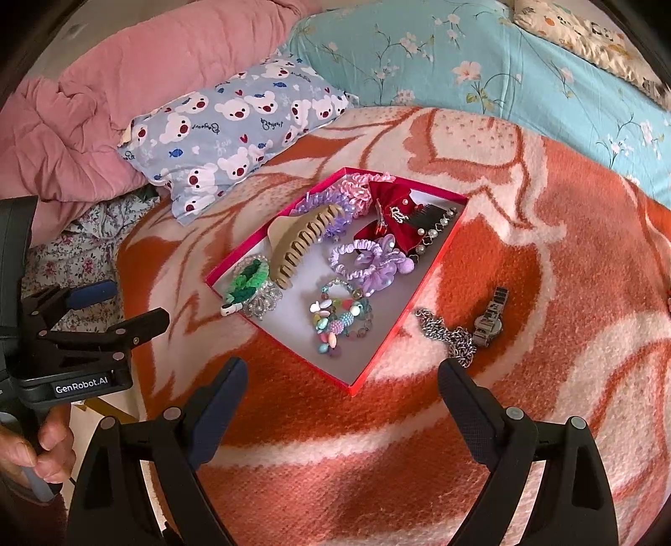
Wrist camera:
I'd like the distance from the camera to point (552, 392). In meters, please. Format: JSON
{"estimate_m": 0.146}
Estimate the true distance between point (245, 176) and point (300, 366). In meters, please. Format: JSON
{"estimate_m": 0.458}
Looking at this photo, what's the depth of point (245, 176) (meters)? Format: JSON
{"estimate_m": 0.506}
